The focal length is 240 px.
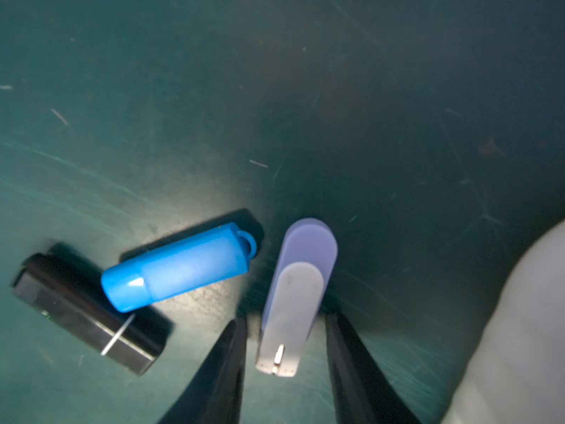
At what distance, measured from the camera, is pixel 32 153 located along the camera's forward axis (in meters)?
0.081

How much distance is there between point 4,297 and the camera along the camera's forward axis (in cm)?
9.6

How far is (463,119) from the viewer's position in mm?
80

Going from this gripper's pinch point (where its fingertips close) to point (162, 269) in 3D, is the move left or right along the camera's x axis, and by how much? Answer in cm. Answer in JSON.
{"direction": "left", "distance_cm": 4.1}

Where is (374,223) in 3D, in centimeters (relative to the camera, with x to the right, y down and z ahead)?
(3.4, 0.4, 8.9)

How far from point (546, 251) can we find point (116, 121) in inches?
5.83

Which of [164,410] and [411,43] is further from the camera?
[164,410]

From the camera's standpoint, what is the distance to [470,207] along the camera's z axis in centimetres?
8.8

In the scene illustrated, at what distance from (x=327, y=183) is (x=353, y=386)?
0.057m

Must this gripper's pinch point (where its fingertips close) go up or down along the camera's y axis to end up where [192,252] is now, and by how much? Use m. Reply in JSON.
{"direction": "up", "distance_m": 0.035}

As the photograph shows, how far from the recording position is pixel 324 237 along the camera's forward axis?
8.2 centimetres

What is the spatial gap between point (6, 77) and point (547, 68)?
17.5cm

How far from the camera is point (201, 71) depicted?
7.5cm

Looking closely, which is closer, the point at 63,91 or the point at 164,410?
the point at 63,91

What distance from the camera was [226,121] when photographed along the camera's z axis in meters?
0.079

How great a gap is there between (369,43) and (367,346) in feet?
0.352

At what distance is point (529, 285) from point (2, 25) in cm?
18.4

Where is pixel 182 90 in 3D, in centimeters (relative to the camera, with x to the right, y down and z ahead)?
(-3.3, -3.7, 7.6)

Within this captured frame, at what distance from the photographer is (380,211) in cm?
8.8

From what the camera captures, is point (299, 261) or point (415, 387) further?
point (415, 387)

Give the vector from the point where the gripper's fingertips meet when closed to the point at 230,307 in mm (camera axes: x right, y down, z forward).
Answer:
(-21, -11, 2)

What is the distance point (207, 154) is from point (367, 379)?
0.080 metres

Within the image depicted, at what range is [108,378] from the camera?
0.108 metres

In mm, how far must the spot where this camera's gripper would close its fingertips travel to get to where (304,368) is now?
22

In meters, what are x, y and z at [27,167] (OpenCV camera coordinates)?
(-0.091, -0.015, 0.082)
